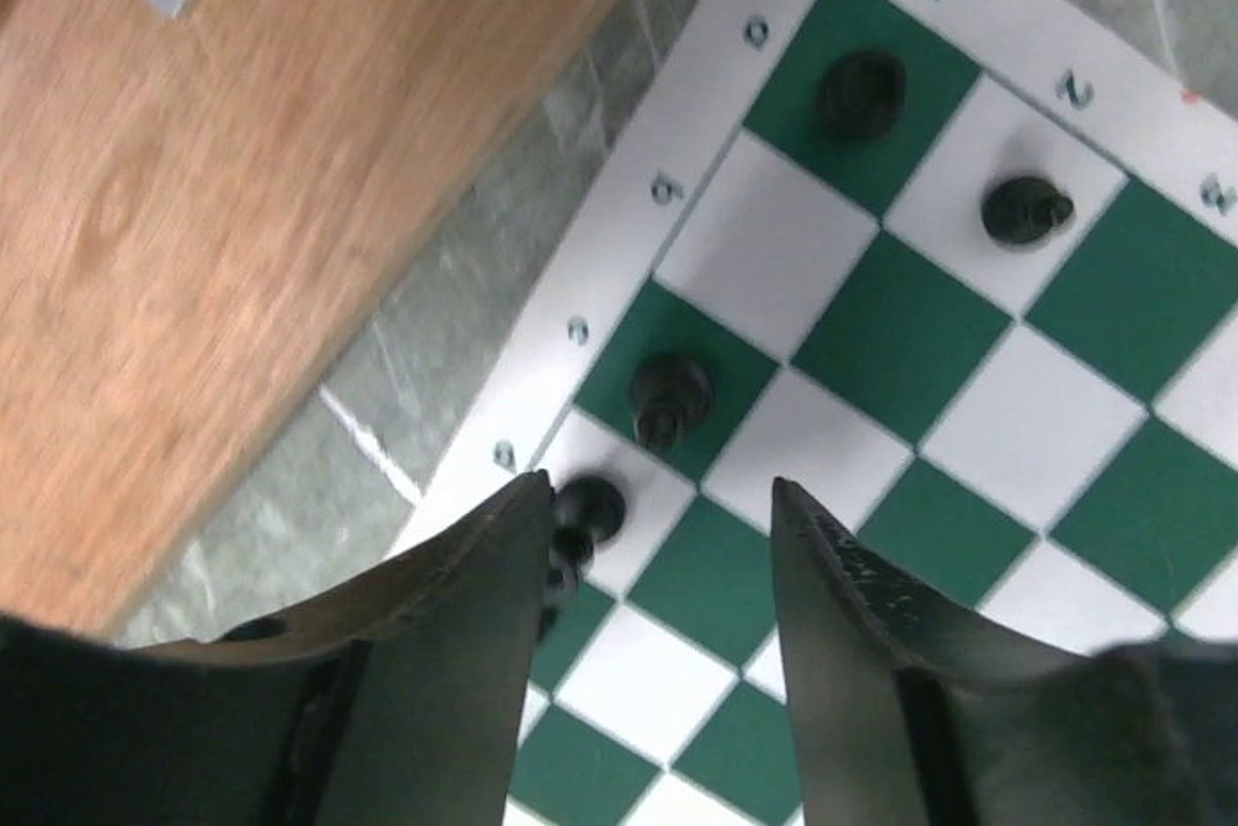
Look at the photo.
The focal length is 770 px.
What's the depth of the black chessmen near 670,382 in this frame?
~173 millimeters.
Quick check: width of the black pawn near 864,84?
~17 millimeters.
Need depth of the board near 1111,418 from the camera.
~172 millimeters.
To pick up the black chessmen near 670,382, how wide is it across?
~18 millimeters.
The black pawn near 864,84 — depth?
~152 millimeters.
